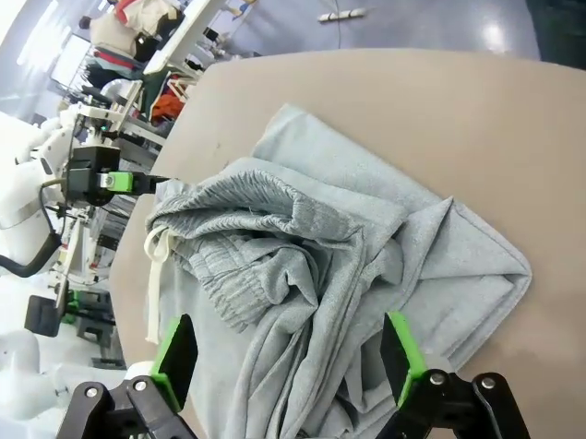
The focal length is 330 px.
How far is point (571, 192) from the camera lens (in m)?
0.148

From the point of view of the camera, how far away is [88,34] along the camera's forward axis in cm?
436.9

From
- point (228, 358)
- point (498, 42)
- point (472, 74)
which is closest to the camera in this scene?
point (472, 74)

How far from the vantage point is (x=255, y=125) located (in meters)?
0.446

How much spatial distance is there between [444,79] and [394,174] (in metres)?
0.095

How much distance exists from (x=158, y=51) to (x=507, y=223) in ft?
6.603

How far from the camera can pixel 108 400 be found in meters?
0.080

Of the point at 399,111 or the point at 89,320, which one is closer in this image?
the point at 399,111

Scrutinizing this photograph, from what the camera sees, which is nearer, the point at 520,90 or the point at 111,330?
the point at 520,90

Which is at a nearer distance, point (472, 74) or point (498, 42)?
point (472, 74)

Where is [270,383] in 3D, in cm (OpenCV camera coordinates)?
(-1.6, 11.7, 22.0)

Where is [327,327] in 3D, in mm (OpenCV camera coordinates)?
(22, 70, 209)

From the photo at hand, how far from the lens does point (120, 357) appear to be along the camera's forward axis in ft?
9.137

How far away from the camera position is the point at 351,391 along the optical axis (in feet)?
0.670

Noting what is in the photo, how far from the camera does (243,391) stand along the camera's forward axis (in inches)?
8.99

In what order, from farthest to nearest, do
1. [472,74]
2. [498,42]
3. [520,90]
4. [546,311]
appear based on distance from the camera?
1. [498,42]
2. [472,74]
3. [520,90]
4. [546,311]

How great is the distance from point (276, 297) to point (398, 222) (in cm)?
10.3

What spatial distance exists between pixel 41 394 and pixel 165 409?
0.750m

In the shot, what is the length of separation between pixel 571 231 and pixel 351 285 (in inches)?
5.67

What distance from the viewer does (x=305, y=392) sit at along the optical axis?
20.2 centimetres

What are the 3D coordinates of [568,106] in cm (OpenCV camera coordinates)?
(18.2, -7.7, 15.8)

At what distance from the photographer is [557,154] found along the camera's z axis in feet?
0.524

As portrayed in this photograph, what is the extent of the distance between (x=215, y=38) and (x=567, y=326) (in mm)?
4345
